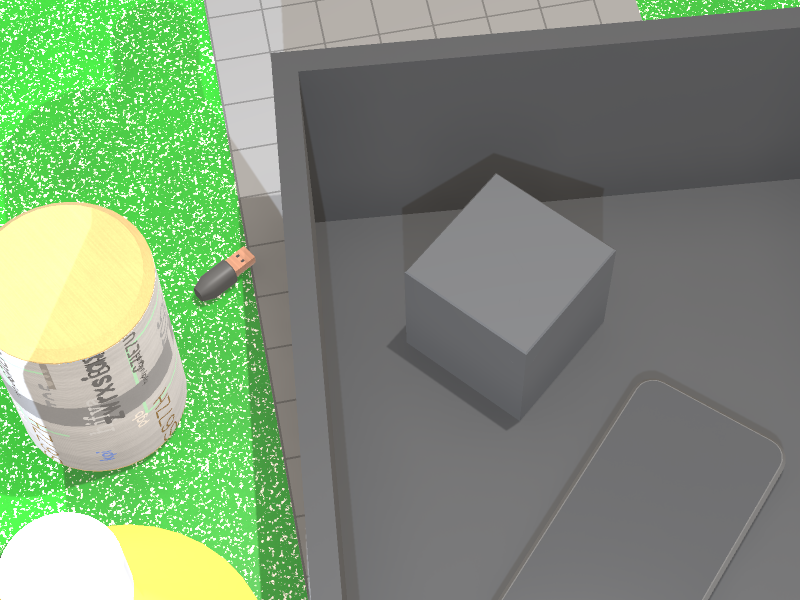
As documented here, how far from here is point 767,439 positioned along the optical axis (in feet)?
2.461

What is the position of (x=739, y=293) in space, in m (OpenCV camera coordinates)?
(0.155, -0.003, 0.796)

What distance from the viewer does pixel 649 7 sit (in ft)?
2.902

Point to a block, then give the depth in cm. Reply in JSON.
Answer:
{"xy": [507, 295], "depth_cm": 72.4}

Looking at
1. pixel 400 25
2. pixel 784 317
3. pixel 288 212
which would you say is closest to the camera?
pixel 288 212

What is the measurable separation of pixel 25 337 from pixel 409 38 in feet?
0.961

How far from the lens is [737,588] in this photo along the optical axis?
0.726 meters

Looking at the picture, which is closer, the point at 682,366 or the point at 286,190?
the point at 286,190

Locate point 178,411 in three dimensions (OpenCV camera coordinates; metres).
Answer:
(-0.097, 0.049, 0.762)

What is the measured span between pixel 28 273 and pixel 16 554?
0.942 feet

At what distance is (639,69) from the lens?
2.423ft

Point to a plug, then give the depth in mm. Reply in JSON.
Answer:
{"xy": [223, 275], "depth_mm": 794}

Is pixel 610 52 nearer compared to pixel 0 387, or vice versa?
pixel 610 52

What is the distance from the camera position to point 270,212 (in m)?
0.826

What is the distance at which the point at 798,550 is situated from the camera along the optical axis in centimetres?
73.4

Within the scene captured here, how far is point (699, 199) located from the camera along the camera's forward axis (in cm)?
82.1

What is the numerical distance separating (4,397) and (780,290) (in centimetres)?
35.6

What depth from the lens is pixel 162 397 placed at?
736 mm

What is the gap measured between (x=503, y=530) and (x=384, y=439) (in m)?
0.067
